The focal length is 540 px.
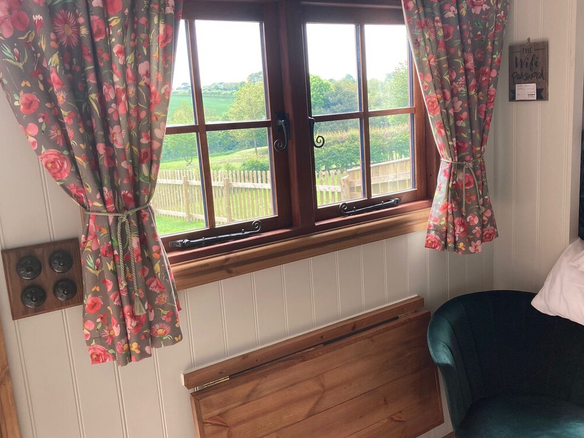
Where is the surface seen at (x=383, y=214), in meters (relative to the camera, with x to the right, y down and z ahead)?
(0.35, -0.02, 2.04)

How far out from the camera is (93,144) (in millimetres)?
1358

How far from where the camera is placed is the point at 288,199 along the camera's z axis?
186 cm

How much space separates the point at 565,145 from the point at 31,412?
6.60 feet

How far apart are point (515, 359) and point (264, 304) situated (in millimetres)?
1007

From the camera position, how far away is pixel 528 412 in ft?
6.13

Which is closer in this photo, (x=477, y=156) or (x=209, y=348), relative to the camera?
(x=209, y=348)

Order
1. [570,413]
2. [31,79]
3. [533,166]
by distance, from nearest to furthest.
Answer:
[31,79] < [570,413] < [533,166]

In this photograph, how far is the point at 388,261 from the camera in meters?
2.07

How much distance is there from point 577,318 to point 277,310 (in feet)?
3.35

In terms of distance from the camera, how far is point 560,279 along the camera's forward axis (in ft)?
6.24

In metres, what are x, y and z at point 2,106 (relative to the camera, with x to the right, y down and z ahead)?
(-0.70, -0.27, 1.33)

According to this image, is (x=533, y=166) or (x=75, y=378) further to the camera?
(x=533, y=166)

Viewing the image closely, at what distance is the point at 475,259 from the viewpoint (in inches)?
93.0

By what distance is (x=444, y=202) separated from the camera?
2006 mm

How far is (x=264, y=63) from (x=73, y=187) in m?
0.76

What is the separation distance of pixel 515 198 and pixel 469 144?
0.43 meters

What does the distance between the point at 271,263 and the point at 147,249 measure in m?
0.47

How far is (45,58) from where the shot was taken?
1254mm

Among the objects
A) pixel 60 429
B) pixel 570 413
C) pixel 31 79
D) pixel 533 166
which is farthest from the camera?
pixel 533 166

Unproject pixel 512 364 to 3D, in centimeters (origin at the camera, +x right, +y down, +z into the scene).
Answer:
(84, 55, 205)

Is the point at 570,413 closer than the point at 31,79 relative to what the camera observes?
No

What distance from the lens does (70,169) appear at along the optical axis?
132 centimetres
